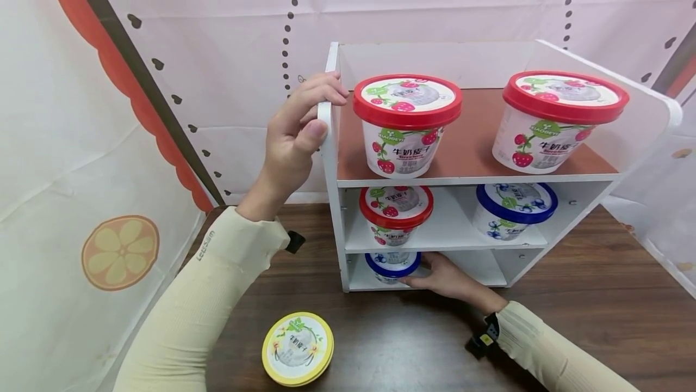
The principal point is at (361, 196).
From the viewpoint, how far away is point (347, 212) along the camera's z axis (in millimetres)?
427

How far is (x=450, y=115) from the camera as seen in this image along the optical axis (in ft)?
0.738

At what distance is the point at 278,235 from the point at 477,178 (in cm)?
22.9

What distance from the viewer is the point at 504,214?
0.344 metres

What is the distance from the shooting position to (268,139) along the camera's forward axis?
0.267 m

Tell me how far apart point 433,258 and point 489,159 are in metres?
0.229

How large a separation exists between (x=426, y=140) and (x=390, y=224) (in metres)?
0.151

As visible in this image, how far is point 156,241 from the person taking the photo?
19.41 inches

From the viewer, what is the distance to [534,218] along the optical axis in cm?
34.2

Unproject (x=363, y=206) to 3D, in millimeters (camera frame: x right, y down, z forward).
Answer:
(2, 15, 348)

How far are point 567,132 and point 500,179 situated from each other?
0.073 m

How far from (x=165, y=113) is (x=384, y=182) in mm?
466

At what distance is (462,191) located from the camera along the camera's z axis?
1.540 ft

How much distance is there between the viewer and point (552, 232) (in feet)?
1.246

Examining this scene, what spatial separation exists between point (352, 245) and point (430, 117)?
236 mm

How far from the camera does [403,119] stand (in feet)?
0.714

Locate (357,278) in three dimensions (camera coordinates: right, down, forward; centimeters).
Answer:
(-0.9, 17.3, 50.1)

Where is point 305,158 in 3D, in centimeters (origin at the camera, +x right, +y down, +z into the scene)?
(-5.2, -3.8, 24.3)
